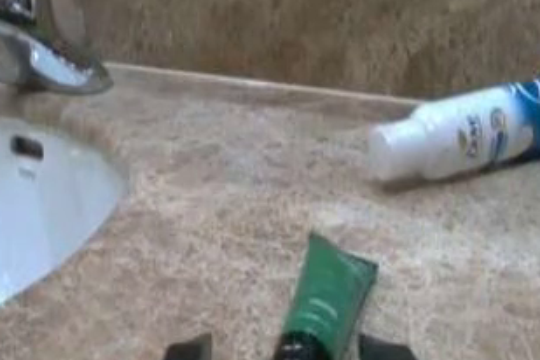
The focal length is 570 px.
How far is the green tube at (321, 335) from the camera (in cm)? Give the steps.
Real span ~ 2.6 cm
Edges: (285, 324), (347, 344)
Apparent span = sqrt((347 - 285)**2 + (344 - 324)**2) = 65 px
Depth = focal length * real span / apparent span = 570 * 2.6 / 65 = 22.8 cm
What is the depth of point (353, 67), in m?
0.511
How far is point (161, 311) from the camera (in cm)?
27.7
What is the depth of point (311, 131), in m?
0.451
